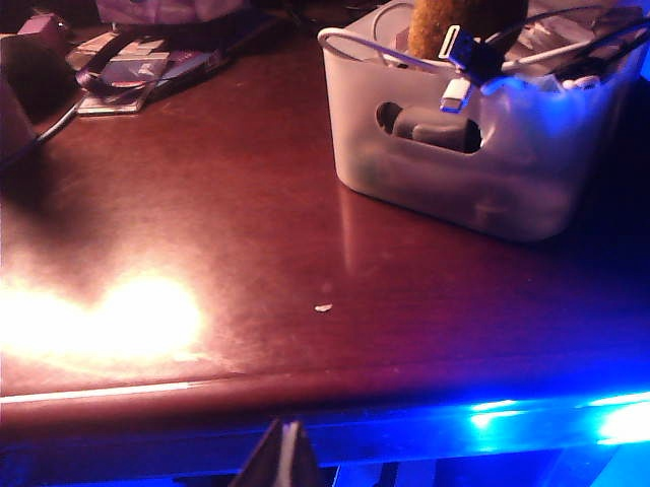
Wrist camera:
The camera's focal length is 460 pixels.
<question>The point at (288, 112) and the point at (30, 266): which of them is farther from the lens?</question>
<answer>the point at (288, 112)</answer>
<question>The point at (495, 32) and the point at (58, 237): which of them is farther from the lens?</question>
<answer>the point at (58, 237)</answer>
<question>The point at (336, 239) and the point at (339, 341): which of them is farther from the lens?</question>
<answer>the point at (336, 239)</answer>
<question>Any idea how far the point at (30, 266) is from the point at (336, 239)?</question>
<answer>7.0in</answer>
<question>Along the viewing direction, how far away is the point at (399, 274)?</question>
<answer>9.3in</answer>
<question>I want to know how far the point at (58, 237) is from the point at (399, 274).</question>
<answer>8.2in</answer>
